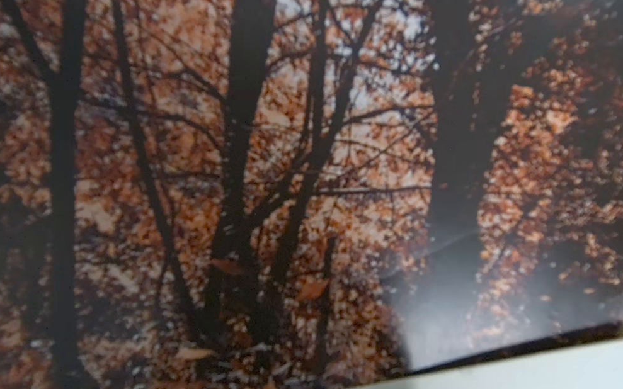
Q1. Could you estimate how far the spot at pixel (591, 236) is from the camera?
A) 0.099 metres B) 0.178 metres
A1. A)

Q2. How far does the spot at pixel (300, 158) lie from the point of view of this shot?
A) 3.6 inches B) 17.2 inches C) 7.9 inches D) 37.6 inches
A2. A)

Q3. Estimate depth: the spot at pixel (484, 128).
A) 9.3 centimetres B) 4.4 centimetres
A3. A)

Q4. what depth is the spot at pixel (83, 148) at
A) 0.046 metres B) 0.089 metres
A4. B)

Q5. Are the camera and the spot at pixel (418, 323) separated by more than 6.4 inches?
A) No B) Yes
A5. A)

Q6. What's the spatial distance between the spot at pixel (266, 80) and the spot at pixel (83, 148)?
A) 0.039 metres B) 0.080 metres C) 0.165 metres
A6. A)

